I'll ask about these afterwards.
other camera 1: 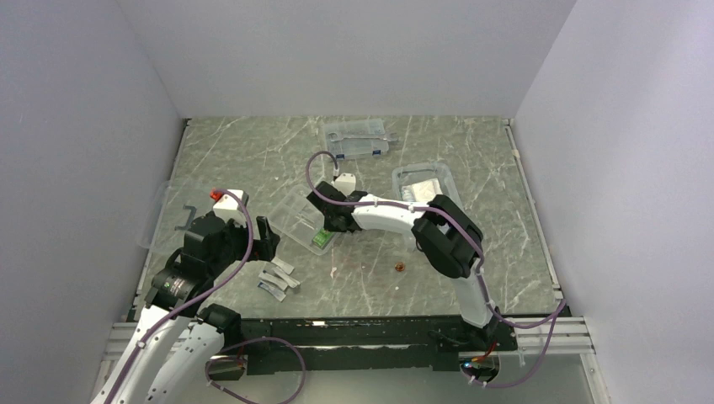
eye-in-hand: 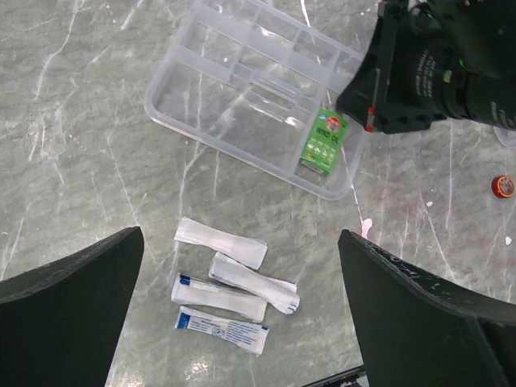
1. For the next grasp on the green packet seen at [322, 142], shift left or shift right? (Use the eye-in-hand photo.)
right
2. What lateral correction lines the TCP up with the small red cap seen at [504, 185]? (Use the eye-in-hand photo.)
right 29.1 cm
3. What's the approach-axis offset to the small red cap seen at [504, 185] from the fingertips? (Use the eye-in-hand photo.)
~17.9 cm
